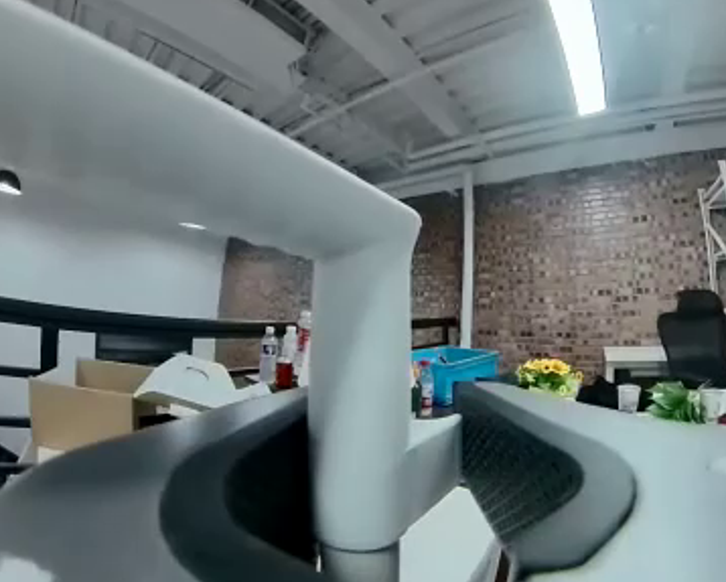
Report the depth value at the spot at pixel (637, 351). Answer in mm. 1818
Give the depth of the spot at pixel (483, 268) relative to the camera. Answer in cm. 293.3
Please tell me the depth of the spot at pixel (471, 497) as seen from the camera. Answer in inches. 19.7
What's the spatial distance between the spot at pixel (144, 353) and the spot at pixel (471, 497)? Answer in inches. 252.3
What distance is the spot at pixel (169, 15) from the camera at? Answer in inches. 48.7
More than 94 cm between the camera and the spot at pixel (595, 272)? yes
